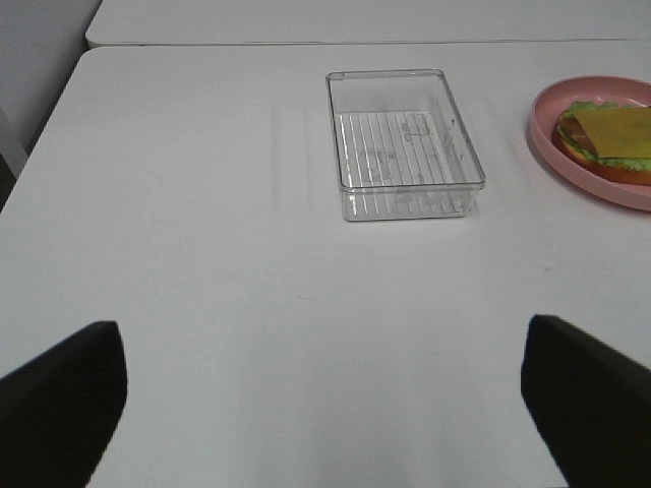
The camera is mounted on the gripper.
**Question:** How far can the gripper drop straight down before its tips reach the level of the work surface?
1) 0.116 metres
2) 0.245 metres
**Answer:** 2

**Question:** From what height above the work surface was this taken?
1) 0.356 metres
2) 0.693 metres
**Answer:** 1

